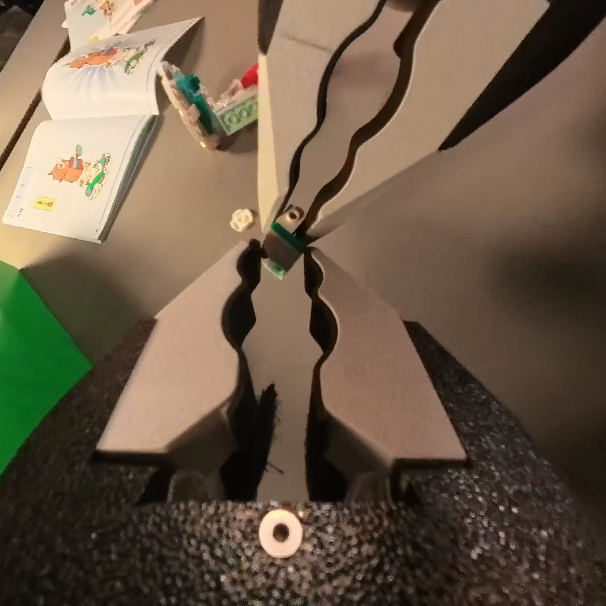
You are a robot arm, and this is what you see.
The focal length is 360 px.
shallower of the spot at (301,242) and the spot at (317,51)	the spot at (317,51)
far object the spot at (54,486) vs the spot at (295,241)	the spot at (295,241)
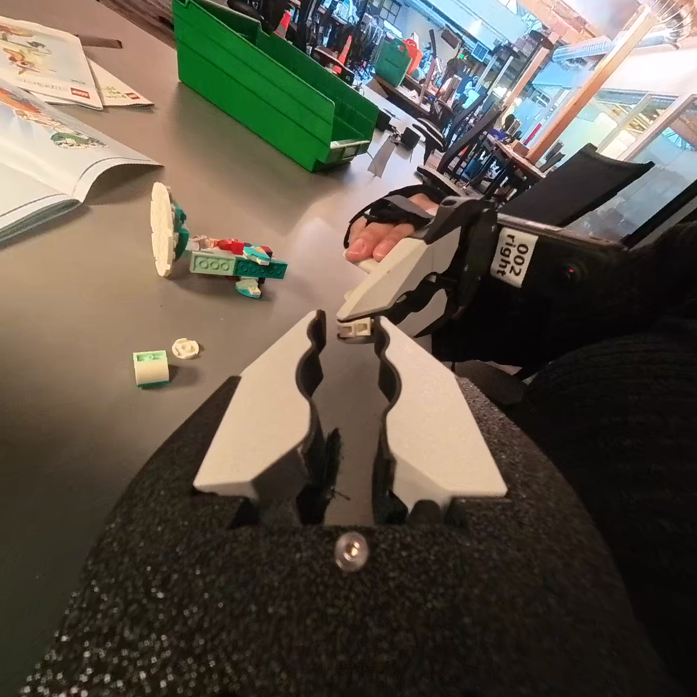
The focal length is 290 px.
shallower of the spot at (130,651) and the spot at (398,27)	the spot at (130,651)
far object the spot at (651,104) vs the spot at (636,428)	the spot at (651,104)
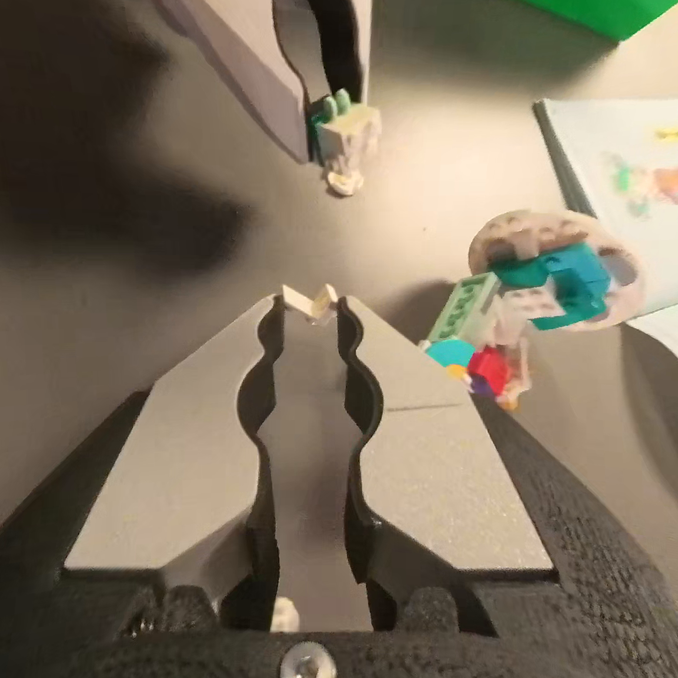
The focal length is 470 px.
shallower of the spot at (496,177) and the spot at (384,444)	the spot at (384,444)
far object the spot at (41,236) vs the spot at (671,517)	the spot at (671,517)
